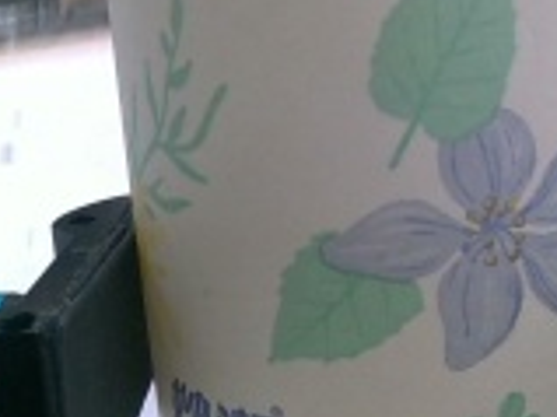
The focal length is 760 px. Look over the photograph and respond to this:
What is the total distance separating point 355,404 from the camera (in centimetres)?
7.9

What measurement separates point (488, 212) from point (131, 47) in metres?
0.041

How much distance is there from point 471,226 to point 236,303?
25 mm

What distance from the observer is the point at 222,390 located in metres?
0.084

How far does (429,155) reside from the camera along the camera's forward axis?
72 millimetres

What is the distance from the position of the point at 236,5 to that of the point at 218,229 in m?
0.022

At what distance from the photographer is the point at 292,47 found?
0.070m

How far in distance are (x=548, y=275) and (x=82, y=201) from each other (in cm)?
22.1

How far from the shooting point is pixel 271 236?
7.6 cm

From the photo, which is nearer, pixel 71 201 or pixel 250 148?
pixel 250 148

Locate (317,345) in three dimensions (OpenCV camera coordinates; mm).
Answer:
(4, 14, 78)

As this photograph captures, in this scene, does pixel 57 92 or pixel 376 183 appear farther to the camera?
pixel 57 92

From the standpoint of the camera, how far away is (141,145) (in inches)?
3.30

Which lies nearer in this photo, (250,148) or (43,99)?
(250,148)

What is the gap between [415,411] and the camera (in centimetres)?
7.9

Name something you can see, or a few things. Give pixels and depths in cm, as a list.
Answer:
- cup [383,215]: 7.4 cm

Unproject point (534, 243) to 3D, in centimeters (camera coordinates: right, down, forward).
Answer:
(2.6, 0.4, 7.6)

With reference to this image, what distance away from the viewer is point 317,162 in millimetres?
73
